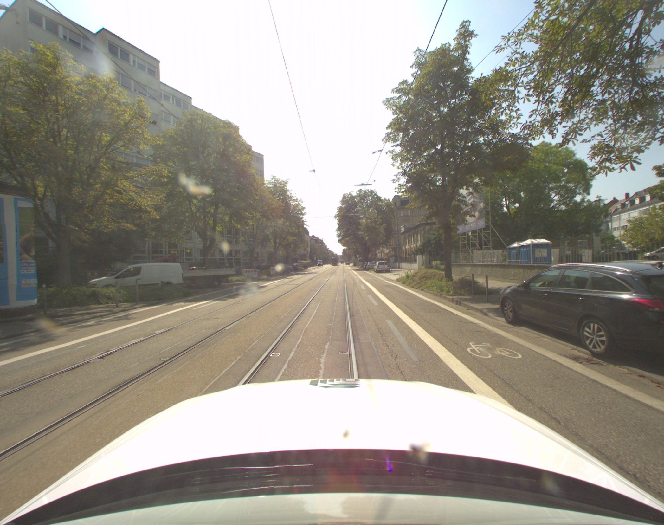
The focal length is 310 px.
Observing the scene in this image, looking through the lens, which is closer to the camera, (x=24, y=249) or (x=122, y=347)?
(x=122, y=347)

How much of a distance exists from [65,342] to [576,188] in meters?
42.3

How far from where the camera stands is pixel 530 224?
35497mm

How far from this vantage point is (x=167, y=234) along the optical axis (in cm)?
2724

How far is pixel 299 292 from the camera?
53.1 feet

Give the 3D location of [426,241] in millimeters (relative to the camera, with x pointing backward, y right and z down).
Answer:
(-50737, 15532, -3413)

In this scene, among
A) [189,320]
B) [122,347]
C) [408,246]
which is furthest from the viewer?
[408,246]

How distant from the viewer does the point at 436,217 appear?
1401 centimetres

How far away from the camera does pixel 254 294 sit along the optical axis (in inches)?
615

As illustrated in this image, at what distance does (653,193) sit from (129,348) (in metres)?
47.3

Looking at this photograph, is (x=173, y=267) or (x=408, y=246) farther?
(x=408, y=246)

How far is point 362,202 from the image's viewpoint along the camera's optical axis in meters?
63.2

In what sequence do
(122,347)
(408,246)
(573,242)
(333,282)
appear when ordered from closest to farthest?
(122,347)
(333,282)
(573,242)
(408,246)

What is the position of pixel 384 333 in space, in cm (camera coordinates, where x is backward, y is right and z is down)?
(-655, 112, 151)

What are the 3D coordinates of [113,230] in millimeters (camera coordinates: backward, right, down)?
(-16665, -11893, -1700)

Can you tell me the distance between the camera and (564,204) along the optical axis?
108 feet

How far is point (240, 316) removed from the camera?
9.23 meters

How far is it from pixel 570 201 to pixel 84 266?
44293 millimetres

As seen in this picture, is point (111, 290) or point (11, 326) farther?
point (111, 290)

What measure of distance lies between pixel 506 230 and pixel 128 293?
38.0 m

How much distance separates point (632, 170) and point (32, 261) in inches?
647

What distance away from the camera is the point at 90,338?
714 cm

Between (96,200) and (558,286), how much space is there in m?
17.0
